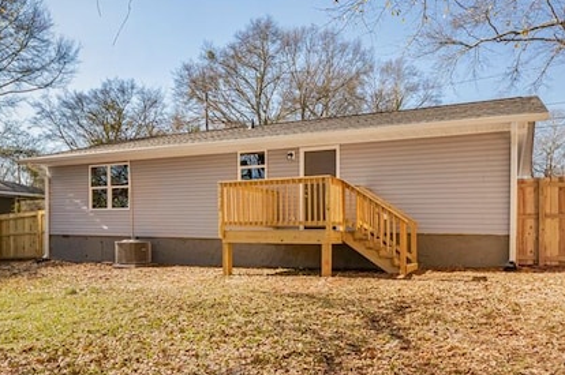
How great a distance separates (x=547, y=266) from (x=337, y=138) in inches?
181

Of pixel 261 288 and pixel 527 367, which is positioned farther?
pixel 261 288

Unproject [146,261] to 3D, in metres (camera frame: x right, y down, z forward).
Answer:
(-3.33, 1.82, 10.69)

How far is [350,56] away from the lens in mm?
20157

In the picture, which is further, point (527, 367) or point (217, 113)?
point (217, 113)

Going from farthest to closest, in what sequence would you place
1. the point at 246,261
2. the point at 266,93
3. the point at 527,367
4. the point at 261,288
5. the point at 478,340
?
the point at 266,93
the point at 246,261
the point at 261,288
the point at 478,340
the point at 527,367

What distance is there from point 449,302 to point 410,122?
4128 mm

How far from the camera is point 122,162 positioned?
37.9 feet

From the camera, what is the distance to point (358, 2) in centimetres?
371

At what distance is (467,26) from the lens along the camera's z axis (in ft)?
30.7

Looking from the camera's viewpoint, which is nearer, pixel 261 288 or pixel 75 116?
pixel 261 288

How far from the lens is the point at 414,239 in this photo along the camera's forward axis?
7.91 meters

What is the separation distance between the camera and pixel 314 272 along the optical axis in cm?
871

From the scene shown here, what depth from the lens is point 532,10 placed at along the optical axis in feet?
20.6

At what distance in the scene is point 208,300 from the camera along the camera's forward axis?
5.88 meters

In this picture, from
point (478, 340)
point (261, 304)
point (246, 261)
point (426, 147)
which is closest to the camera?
point (478, 340)

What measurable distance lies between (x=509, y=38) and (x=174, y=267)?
9064 millimetres

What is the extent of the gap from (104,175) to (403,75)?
13674 millimetres

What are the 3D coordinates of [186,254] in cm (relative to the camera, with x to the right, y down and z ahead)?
(-236, 165, 1068)

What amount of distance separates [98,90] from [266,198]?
16.3 meters

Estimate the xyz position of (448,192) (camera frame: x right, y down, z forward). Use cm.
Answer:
(319, 11, 821)

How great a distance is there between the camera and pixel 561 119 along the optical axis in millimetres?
20630

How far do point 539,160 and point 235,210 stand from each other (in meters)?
20.0
